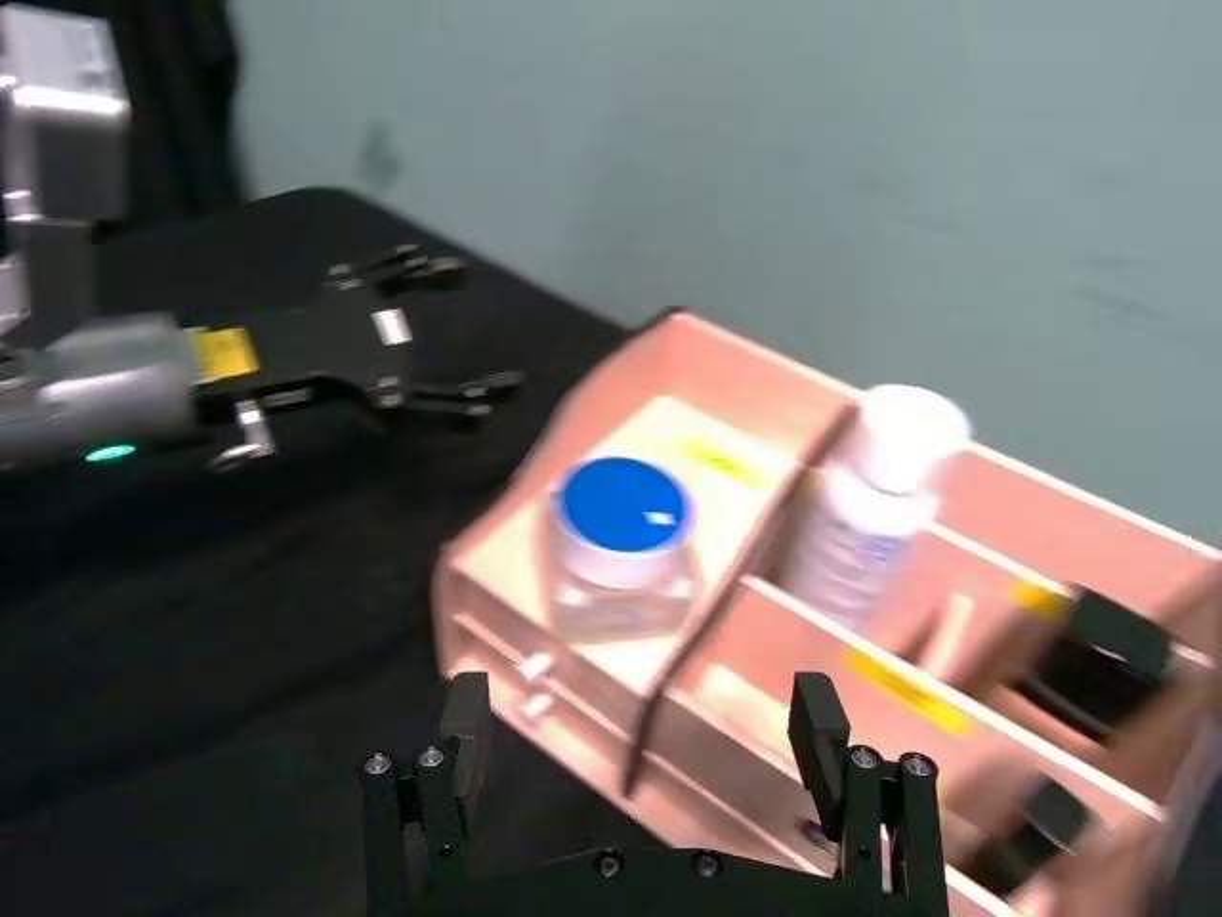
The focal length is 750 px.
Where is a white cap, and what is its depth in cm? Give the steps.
Position in the image: (905, 432)
Edge pixels: (864, 476), (938, 394)
Apparent span = sqrt((938 - 864)^2 + (476 - 394)^2) = 110 px
Physical span: about 4.0 cm
Depth = focal length * physical span / apparent span = 750 * 4.0 / 110 = 27.3 cm
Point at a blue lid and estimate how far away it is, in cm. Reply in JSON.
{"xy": [623, 526], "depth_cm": 28.0}
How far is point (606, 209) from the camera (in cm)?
61.2
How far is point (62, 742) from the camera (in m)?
0.337
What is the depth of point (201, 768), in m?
0.334
